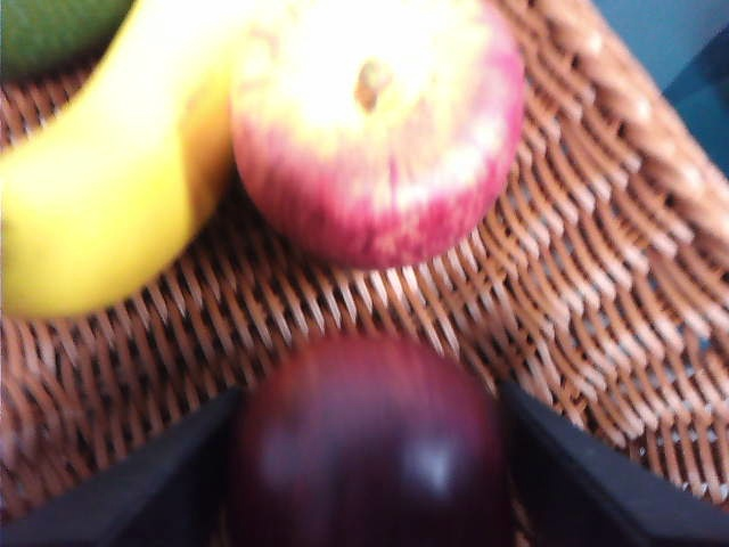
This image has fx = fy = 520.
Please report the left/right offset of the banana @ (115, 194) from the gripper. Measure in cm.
Probably 5.3 cm left.

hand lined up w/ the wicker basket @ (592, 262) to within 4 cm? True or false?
false

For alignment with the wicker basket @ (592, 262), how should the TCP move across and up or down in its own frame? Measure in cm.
Shift 5.7 cm right and 2.6 cm up.

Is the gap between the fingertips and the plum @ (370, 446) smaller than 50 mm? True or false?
true

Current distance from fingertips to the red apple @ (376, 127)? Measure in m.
0.062 m from the fingertips.

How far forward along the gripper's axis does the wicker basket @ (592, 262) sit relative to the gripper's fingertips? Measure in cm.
Approx. 2.4 cm.

